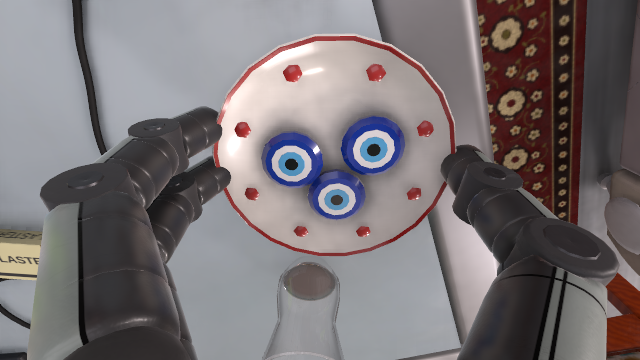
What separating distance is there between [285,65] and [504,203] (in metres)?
0.088

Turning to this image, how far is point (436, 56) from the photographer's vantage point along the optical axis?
0.162 meters

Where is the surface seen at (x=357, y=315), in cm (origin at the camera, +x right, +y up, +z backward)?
(3.6, -12.9, -27.2)

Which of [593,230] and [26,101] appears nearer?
[26,101]

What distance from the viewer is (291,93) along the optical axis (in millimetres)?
117

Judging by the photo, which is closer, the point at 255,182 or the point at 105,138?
the point at 255,182

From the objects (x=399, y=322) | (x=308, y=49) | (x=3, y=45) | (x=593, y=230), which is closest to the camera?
(x=308, y=49)

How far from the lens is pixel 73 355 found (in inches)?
1.48

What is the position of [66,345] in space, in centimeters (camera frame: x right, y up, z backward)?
(-3.4, -2.2, -3.9)

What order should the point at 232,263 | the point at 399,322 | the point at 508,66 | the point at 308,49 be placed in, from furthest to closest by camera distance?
the point at 508,66 → the point at 399,322 → the point at 232,263 → the point at 308,49

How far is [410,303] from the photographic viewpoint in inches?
10.33

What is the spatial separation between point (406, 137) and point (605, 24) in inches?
31.29

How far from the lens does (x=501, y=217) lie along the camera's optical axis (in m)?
0.087

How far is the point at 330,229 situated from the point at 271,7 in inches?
4.80

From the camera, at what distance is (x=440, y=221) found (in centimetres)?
21.7

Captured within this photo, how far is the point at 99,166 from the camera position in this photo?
75mm

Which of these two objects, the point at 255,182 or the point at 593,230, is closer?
the point at 255,182

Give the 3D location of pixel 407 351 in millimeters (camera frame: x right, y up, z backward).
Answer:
(91, -178, -298)

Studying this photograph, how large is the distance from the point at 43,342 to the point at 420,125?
12.0 centimetres

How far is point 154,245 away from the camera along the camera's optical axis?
62 mm

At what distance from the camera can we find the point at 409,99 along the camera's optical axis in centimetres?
11.4

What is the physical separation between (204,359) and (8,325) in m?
0.200

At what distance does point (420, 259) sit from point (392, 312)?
69mm
